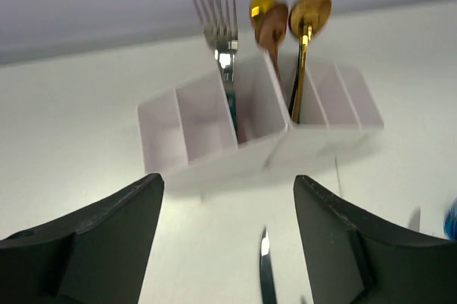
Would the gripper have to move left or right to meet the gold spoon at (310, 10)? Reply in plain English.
Should be right.

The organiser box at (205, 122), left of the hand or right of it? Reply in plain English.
Easy: left.

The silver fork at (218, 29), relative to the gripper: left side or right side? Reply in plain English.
The answer is left.

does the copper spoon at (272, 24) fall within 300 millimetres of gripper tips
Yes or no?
Yes.

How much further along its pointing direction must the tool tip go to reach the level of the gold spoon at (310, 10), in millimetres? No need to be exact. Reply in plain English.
Approx. 207 millimetres.

